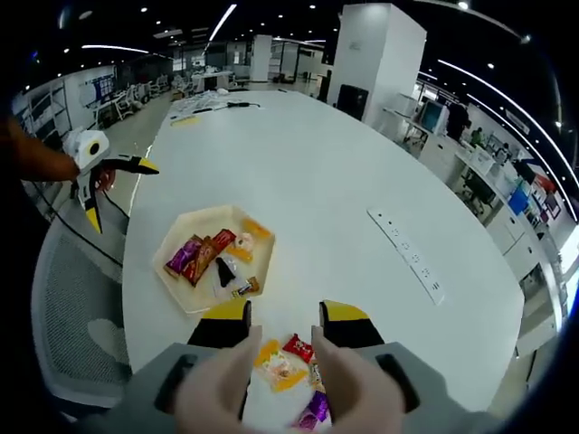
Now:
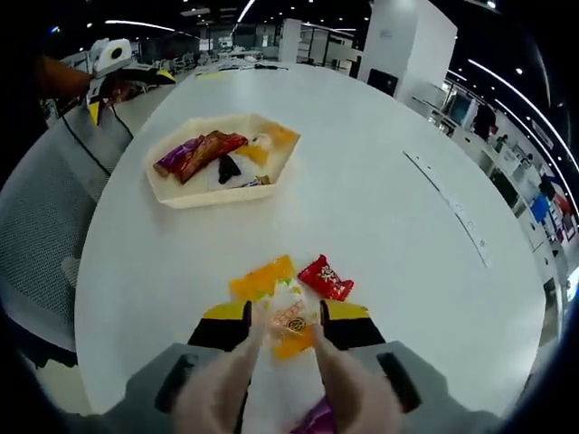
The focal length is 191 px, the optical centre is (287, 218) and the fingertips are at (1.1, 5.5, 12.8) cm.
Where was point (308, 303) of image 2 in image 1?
[290, 362]
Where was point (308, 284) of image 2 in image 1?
[289, 351]
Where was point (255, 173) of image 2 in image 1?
[246, 275]
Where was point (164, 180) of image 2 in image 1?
[176, 281]
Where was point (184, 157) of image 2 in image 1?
[189, 264]
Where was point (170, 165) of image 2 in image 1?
[179, 271]
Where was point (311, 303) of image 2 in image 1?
[291, 362]
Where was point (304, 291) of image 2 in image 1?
[286, 357]
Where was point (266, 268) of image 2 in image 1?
[264, 347]
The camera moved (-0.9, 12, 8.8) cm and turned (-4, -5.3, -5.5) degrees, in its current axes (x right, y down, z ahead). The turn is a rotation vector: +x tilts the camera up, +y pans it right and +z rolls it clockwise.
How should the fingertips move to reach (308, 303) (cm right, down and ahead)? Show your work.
Match in image 1: (290, 362)
Lens distortion: too large to triangulate
Estimated depth ≈ 13.8 cm
Right of the camera ≈ 1.7 cm
Down from the camera ≈ 6.6 cm
From the fingertips = (right, down, depth) - fingertips = (1.7, 6.6, 13.8) - (1.1, 5.5, 12.8) = (0.6, 1.1, 1.0) cm
If I closed now, would that point be between the fingertips? maybe
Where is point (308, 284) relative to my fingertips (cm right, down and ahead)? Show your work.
Match in image 1: (289, 351)
Lens distortion: too large to triangulate
Estimated depth ≈ 14.6 cm
Right of the camera ≈ 1.7 cm
Down from the camera ≈ 5.3 cm
From the fingertips = (right, down, depth) - fingertips = (1.7, 5.3, 14.6) - (1.1, 5.5, 12.8) = (0.6, -0.2, 1.8) cm
If I closed now, would that point be between the fingertips? no
